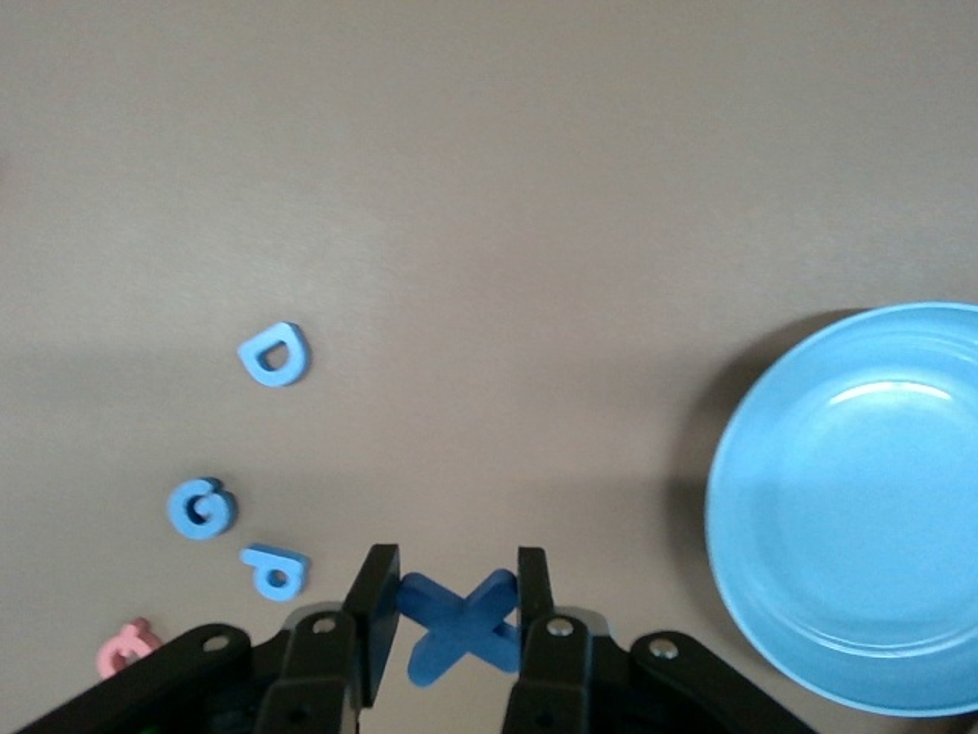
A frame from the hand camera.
Only counting the approach direction, the blue plate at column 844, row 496 is forward of the fingertip plane by 12 centimeters.
The lateral shift required before the jaws line up with the blue plate is 18 centimeters right.
